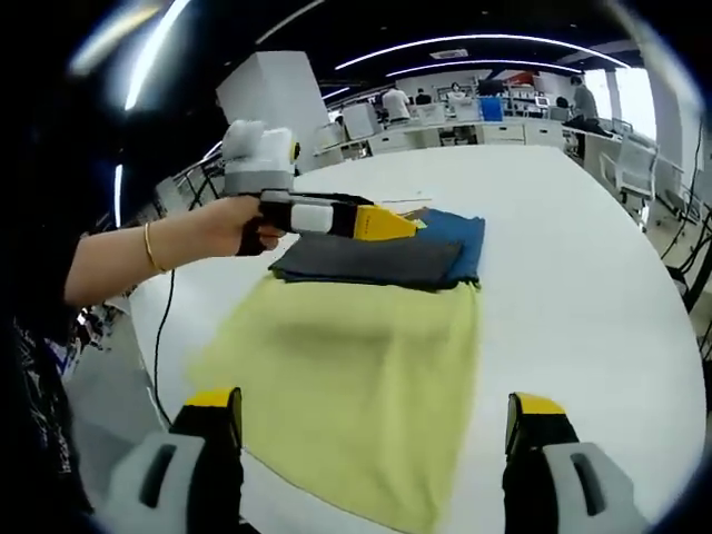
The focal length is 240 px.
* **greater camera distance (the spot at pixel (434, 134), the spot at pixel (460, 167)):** the spot at pixel (434, 134)
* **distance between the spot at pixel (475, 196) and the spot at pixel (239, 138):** 16.2 inches
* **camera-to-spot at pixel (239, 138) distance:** 6.1 inches
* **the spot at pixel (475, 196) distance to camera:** 16.0 inches
